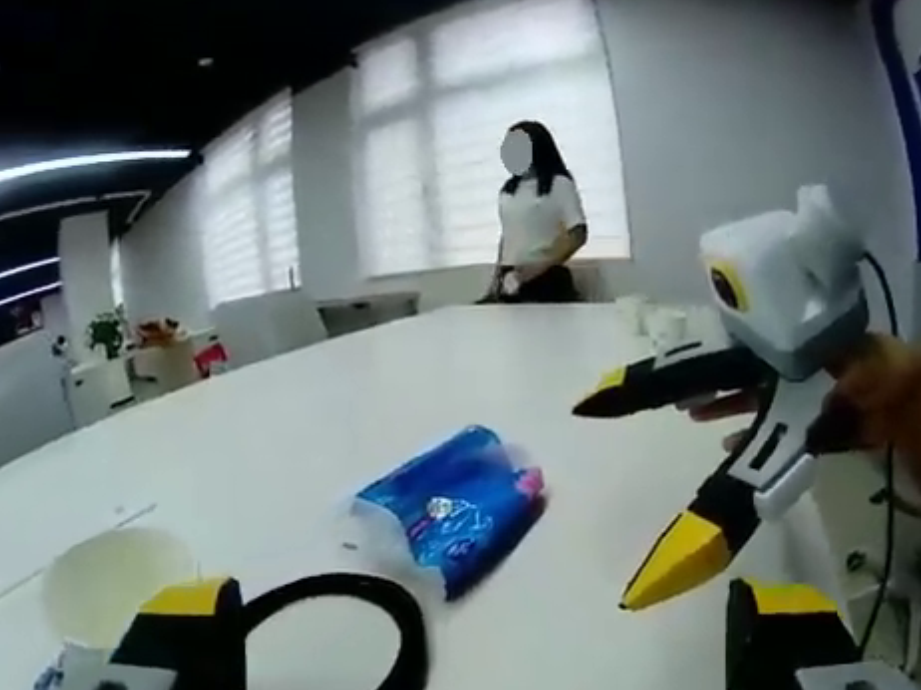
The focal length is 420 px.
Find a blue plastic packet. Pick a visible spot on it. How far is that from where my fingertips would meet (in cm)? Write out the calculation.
Where the fingertips would meet: at (488, 551), depth ~ 12.4 cm
Blue plastic packet: at (465, 505), depth ~ 26.9 cm
Forward = object depth - fingertip depth = 26.9 - 12.4 = 14.5 cm
Right of the fingertips ~ -1.8 cm
Down from the fingertips ~ 2.6 cm
Total distance = sqrt(forward**2 + right**2 + down**2) = sqrt(14.5**2 + (-1.8)**2 + 2.6**2) = 14.8 cm
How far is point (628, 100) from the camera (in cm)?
171.1
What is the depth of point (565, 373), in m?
0.658
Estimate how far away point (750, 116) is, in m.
1.464
